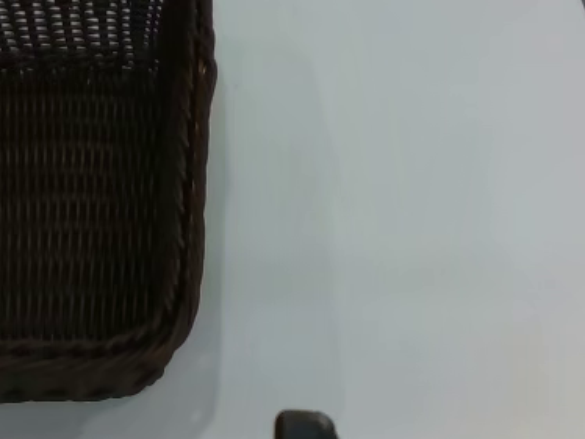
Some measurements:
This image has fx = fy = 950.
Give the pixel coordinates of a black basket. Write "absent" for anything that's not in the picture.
(x=11, y=180)
